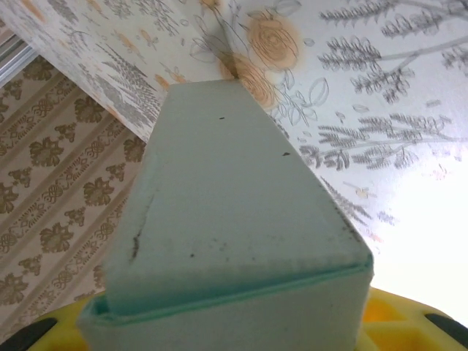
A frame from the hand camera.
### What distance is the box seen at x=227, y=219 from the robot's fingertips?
1.9 inches

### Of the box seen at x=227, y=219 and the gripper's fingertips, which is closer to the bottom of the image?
the gripper's fingertips

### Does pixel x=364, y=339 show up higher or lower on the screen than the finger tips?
lower

